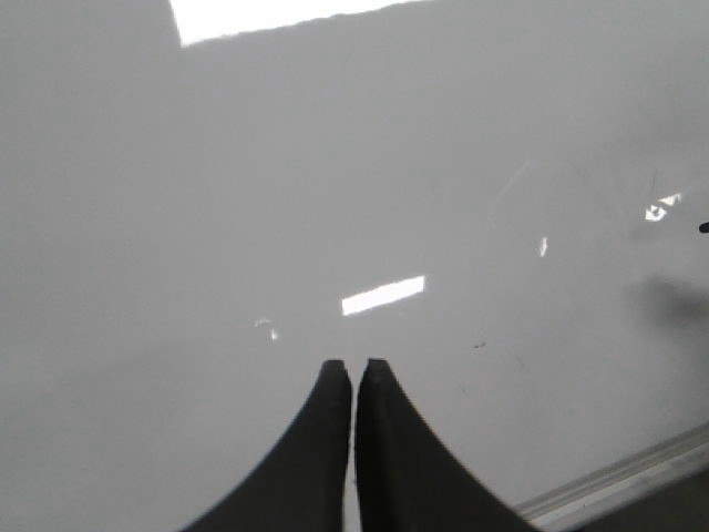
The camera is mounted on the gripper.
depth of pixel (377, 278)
I'd say 250 mm.
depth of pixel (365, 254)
I'd say 250 mm.
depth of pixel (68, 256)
I'd say 222 mm.
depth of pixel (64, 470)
I'd say 216 mm.
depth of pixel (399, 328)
I'd say 250 mm.
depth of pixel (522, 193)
I'd say 273 mm.
